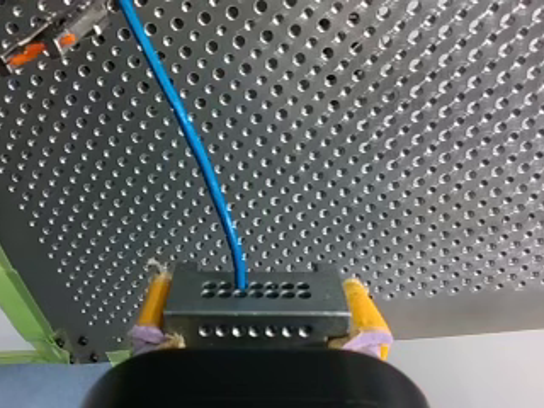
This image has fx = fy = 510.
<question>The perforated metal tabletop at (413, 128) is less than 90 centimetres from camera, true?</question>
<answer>yes</answer>
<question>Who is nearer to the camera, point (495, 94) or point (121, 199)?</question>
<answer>point (495, 94)</answer>
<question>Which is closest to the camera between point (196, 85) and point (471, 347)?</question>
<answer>point (196, 85)</answer>
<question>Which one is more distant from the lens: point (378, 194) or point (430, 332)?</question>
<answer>point (430, 332)</answer>
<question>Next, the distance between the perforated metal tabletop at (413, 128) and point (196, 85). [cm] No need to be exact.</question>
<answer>17 centimetres</answer>
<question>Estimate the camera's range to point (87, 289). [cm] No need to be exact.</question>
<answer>52 centimetres</answer>
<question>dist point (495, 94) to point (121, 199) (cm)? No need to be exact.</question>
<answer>31 centimetres</answer>
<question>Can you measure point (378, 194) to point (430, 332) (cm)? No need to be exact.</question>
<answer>19 centimetres</answer>
